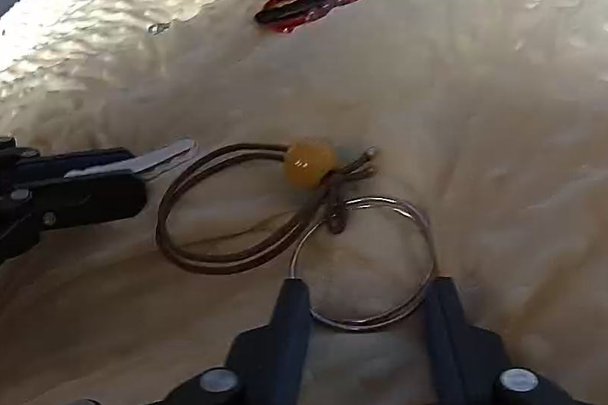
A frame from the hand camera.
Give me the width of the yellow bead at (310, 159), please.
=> 2 cm
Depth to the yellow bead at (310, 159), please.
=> 15 cm
